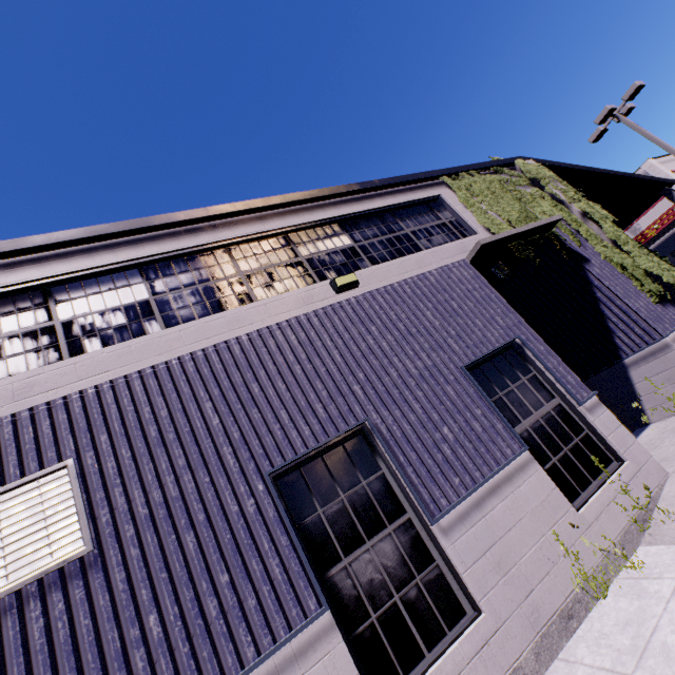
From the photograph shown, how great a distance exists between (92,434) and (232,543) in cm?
207

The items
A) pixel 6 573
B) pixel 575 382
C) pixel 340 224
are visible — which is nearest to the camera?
pixel 6 573

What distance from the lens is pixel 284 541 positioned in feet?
12.4

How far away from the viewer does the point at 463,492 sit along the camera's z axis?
4.51 meters

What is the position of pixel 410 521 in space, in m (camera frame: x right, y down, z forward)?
(0.94, 2.35, 4.31)

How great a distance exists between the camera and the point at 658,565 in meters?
4.07

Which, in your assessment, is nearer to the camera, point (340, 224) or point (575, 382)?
point (575, 382)

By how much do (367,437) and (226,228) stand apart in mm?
4462

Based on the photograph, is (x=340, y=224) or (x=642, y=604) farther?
(x=340, y=224)

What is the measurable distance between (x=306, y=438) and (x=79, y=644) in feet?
9.09

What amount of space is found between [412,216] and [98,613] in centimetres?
826

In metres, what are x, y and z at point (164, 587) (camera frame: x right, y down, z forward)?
(-1.72, 2.49, 3.35)

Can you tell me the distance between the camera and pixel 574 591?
4.13 m

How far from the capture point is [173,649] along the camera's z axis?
313 cm

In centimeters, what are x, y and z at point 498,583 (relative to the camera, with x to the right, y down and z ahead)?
(191, 292, 400)

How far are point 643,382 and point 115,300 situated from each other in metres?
11.0

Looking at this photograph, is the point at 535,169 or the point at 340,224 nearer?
the point at 340,224

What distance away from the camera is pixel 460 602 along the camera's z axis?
3.95 m

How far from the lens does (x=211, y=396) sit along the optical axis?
4.48 meters

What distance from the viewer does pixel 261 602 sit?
11.3 ft

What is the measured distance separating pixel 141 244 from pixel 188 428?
10.9 ft

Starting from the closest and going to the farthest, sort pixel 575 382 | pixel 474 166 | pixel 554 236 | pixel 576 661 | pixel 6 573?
1. pixel 6 573
2. pixel 576 661
3. pixel 575 382
4. pixel 554 236
5. pixel 474 166

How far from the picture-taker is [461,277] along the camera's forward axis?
688 centimetres
